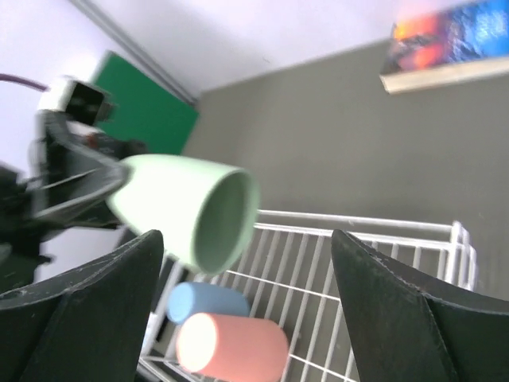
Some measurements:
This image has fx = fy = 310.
> Answer false or true: in the wrist camera view, the gripper is to the left of the light blue cup at (189, 298).
false
> If two balls were rolled at equal speed straight from the camera, one to the light blue cup at (189, 298) and one to the sage green cup at (202, 203), which object would be hit later, the light blue cup at (189, 298) or the sage green cup at (202, 203)?
the light blue cup
